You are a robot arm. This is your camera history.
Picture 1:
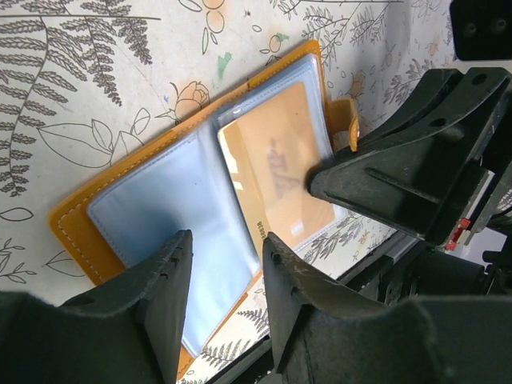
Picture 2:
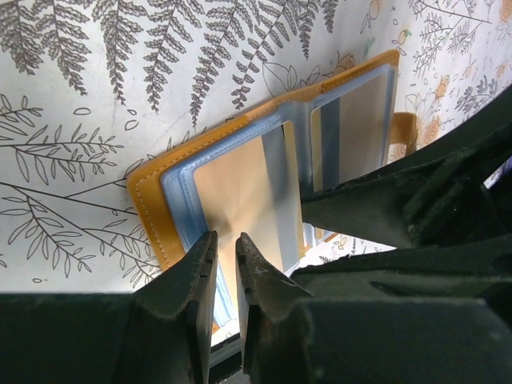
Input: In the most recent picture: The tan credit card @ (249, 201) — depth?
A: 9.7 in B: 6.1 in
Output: B
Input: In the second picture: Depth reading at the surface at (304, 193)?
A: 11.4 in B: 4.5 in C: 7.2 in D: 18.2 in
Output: C
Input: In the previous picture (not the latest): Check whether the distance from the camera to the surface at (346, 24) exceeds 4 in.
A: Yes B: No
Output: A
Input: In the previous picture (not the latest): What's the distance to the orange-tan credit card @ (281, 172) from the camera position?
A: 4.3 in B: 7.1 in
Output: B
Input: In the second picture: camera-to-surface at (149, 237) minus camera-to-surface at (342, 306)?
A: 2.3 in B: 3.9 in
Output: B
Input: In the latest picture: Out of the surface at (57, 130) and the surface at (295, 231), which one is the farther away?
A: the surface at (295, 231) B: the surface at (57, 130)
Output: A
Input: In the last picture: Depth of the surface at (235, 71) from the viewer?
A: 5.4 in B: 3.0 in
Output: A
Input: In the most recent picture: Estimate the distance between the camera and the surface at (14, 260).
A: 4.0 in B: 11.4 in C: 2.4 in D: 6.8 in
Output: A
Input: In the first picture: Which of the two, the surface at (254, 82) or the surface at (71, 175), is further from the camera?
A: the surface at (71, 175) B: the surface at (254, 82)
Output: B
